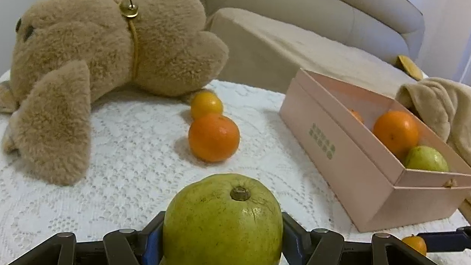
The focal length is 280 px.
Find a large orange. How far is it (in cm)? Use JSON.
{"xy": [213, 137], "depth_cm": 22.0}
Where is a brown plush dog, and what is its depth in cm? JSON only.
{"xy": [81, 43], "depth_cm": 18.3}
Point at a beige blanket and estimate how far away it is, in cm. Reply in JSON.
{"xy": [435, 98], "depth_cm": 34.2}
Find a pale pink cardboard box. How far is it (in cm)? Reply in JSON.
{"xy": [383, 195], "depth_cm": 18.9}
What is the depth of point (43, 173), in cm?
15.7
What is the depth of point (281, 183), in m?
0.236
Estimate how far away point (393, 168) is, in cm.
18.4
